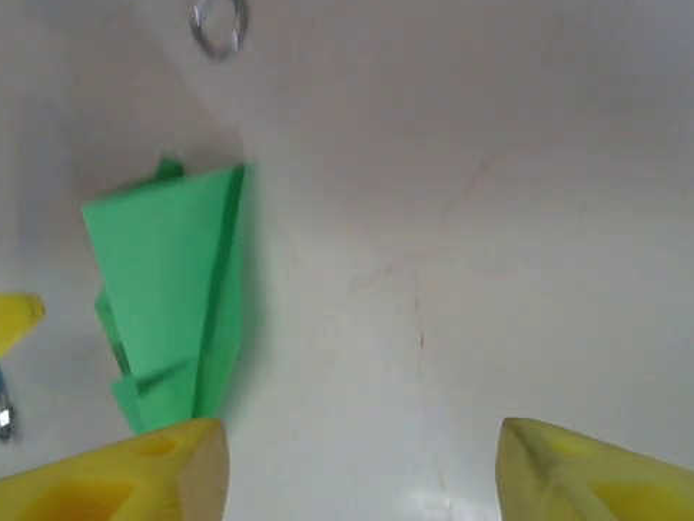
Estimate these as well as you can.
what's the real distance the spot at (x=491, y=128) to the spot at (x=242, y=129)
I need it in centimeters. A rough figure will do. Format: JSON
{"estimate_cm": 15}
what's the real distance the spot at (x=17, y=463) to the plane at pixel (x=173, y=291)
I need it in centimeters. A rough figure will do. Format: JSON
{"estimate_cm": 31}
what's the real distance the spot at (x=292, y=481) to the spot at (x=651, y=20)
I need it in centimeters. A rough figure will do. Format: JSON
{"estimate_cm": 25}
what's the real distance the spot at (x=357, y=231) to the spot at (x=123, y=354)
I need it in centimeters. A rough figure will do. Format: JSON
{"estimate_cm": 15}
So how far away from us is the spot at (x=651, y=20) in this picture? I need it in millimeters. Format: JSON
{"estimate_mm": 183}
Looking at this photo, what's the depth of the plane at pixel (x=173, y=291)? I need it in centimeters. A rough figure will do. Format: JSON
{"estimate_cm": 30}
